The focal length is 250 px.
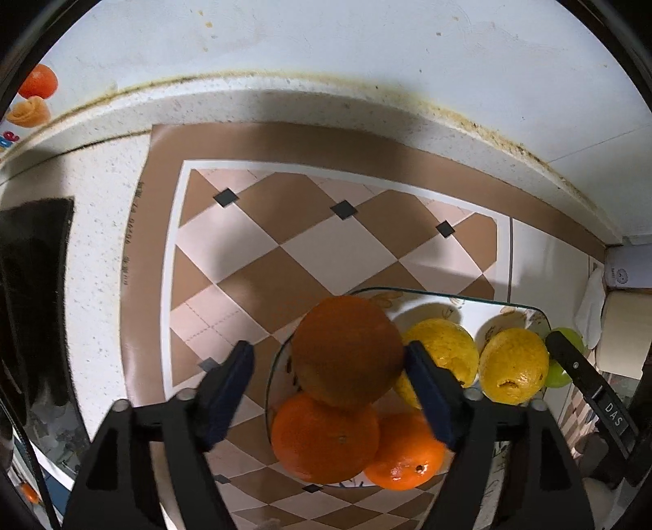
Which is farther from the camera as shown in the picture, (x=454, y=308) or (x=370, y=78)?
(x=454, y=308)

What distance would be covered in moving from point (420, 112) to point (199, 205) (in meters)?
0.166

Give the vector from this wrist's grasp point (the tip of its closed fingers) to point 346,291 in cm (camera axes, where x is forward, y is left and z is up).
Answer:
(3.9, -1.3, 2.5)

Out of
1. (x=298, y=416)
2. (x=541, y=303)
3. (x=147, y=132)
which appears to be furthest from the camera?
(x=541, y=303)

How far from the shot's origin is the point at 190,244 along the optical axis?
0.507ft

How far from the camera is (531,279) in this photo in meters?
0.195

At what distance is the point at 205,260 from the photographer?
6.15 inches

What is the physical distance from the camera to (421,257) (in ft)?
0.579

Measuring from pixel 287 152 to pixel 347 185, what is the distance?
0.164ft

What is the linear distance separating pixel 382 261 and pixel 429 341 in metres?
0.067

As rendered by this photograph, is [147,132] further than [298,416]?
Yes

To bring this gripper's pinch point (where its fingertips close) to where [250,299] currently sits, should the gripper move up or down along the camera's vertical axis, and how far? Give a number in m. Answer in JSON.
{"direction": "up", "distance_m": 0.019}

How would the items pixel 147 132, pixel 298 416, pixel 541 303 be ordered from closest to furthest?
pixel 298 416 < pixel 147 132 < pixel 541 303

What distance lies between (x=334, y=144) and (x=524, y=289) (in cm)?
22.3

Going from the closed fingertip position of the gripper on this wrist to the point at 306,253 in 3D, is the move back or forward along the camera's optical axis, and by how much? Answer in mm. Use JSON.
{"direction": "forward", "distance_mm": 35}

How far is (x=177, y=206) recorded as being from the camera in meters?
0.152

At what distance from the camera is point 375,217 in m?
0.172

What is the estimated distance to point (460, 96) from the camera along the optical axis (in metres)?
0.114

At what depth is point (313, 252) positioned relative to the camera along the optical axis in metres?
0.166

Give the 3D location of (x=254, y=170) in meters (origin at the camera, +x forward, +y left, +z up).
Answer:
(0.160, 0.052, 0.075)

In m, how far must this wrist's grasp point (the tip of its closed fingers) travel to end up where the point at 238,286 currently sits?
0.072

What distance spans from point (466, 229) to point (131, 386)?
1.022 feet

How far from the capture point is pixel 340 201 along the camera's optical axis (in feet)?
0.552

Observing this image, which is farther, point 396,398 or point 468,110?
point 396,398

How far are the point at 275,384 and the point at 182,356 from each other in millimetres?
77

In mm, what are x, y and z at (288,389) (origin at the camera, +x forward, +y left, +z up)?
(140, 24, -69)

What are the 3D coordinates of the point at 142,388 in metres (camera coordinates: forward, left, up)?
(0.147, 0.152, -0.091)
